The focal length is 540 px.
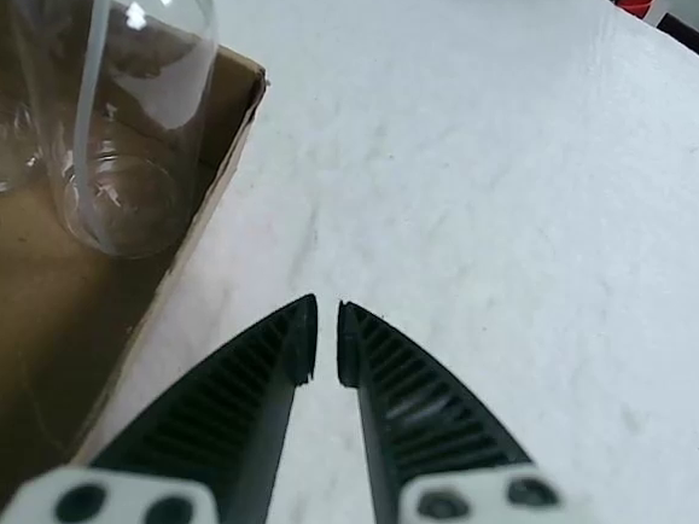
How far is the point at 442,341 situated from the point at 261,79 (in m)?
0.118

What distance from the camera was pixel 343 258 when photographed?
0.704 feet

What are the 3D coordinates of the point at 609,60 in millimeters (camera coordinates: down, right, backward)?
(-135, 175, -364)

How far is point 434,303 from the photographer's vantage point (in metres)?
0.219

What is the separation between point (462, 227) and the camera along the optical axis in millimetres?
245

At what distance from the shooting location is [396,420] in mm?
93

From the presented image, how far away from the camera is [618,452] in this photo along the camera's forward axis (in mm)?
216

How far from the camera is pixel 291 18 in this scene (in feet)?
0.892

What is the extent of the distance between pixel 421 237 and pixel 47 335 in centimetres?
14.3

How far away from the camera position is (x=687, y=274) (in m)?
0.284

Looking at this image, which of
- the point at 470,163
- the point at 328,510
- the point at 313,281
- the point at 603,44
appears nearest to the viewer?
the point at 328,510

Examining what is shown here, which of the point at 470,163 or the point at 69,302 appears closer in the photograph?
the point at 69,302

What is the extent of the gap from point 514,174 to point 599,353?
9.6 cm

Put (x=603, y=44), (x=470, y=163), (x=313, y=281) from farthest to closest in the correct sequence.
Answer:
1. (x=603, y=44)
2. (x=470, y=163)
3. (x=313, y=281)

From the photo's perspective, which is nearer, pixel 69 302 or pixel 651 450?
pixel 69 302

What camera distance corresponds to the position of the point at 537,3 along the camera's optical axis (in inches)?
14.51

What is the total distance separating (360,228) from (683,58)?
13.38 inches

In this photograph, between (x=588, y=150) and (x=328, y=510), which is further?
(x=588, y=150)

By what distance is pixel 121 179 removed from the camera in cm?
18.3

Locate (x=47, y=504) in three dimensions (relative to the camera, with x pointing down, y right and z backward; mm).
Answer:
(31, -39, -71)

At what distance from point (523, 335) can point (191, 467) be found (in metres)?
0.174

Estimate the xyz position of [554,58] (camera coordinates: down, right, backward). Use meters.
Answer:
(-0.128, 0.129, -0.342)

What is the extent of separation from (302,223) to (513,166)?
125 mm
